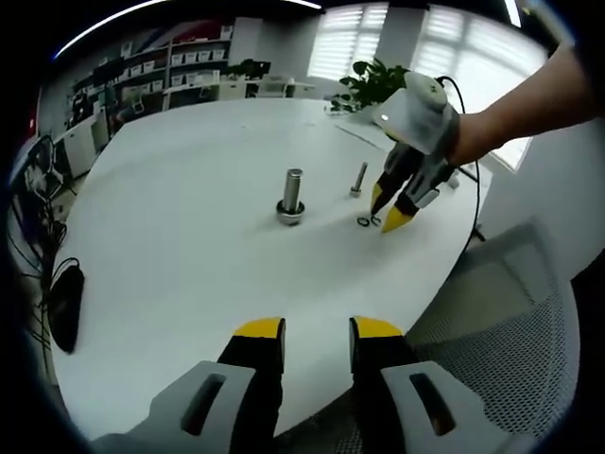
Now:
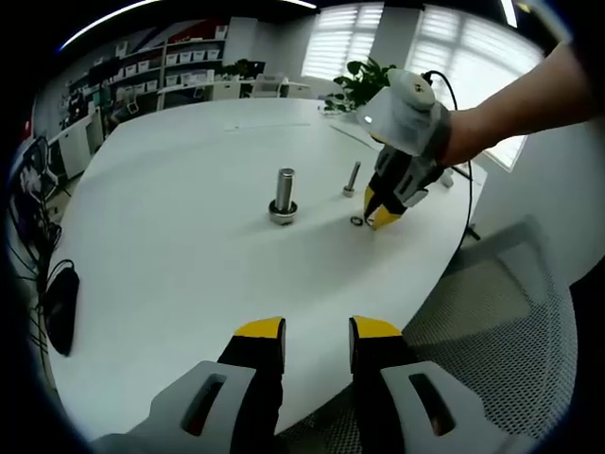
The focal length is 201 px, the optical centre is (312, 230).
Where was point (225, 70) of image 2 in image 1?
[231, 70]
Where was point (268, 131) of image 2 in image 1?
[275, 132]
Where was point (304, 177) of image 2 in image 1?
[311, 177]
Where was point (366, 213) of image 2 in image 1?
[372, 213]
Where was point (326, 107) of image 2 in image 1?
[332, 107]
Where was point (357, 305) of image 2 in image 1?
[362, 306]
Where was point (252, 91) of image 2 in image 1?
[258, 91]
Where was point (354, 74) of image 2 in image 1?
[360, 74]
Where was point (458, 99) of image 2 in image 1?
[464, 99]
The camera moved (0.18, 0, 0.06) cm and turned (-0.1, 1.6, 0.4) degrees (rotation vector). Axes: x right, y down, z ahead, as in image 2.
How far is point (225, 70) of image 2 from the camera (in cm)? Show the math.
Match in image 1: (231, 70)
Lens distortion: too large to triangulate
Depth by eye ≈ 249.6 cm
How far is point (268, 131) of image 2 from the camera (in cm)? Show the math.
Match in image 1: (275, 132)
Lens distortion: too large to triangulate
Depth by eye ≈ 50.0 cm
